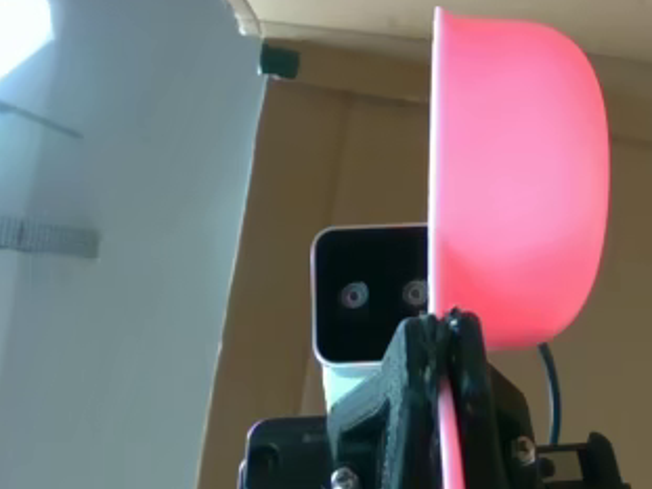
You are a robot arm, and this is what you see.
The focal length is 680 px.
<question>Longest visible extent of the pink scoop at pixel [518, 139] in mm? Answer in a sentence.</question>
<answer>The length of the pink scoop at pixel [518, 139] is about 65 mm.</answer>
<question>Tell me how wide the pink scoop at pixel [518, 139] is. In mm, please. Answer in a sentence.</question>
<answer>The pink scoop at pixel [518, 139] measures 34 mm across.</answer>
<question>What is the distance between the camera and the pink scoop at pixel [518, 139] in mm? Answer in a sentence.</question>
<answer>In this image, the depth of the pink scoop at pixel [518, 139] is roughly 126 mm.</answer>
